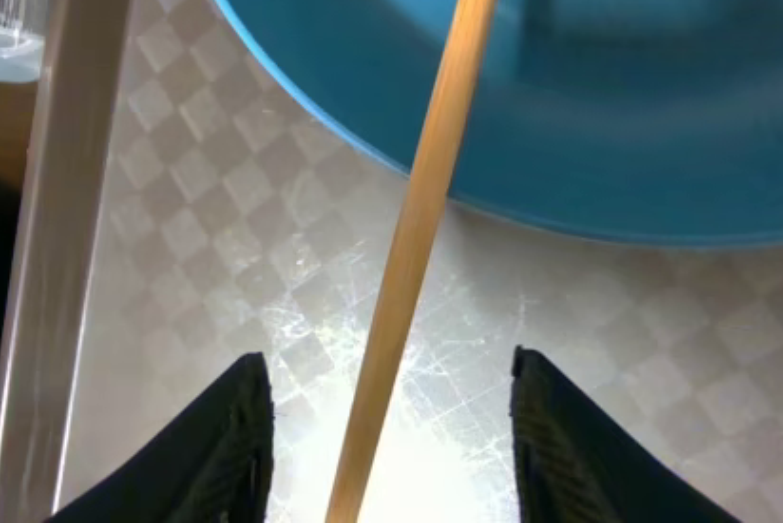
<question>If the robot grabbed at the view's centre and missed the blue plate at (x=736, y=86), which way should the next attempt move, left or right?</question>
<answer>Right</answer>
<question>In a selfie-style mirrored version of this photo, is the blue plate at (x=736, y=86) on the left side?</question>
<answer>Yes</answer>
